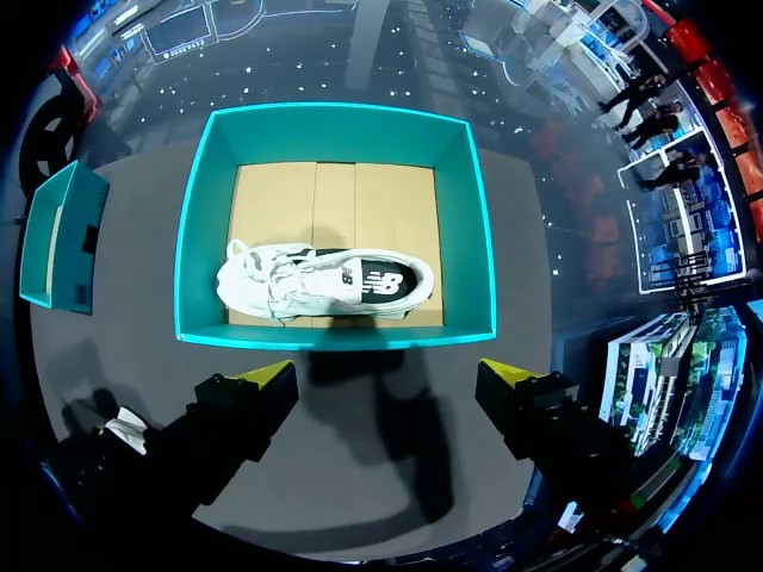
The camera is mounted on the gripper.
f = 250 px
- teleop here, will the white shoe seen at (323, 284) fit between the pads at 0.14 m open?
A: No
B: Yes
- B
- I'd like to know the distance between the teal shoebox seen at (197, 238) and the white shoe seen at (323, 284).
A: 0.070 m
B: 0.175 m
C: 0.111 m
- B
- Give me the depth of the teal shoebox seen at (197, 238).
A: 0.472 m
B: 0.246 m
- B
